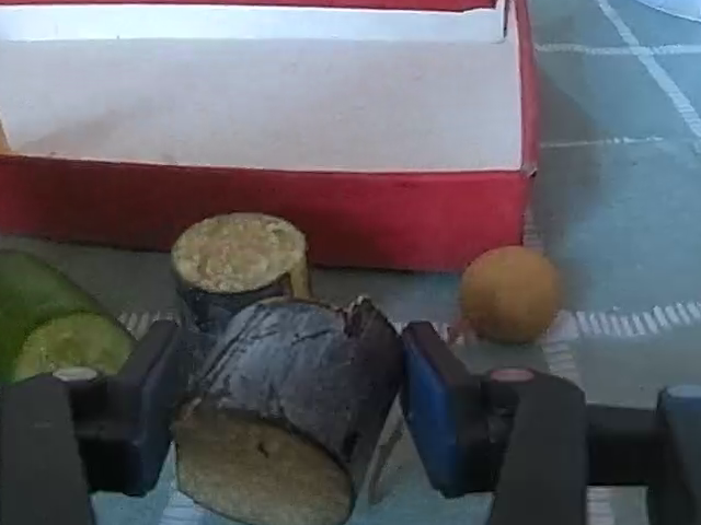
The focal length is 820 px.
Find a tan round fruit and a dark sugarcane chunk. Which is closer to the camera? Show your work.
Tan round fruit: pixel (510, 293), depth ≈ 20.2 cm
Dark sugarcane chunk: pixel (289, 411), depth ≈ 11.2 cm
Depths: 11.2 < 20.2
Closer to the camera: dark sugarcane chunk
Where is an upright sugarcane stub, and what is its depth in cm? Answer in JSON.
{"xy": [240, 264], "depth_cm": 19.5}
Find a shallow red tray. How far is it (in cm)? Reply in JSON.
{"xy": [141, 203], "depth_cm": 24.1}
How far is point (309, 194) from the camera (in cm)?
22.5
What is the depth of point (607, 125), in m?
0.318
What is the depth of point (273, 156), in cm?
30.3
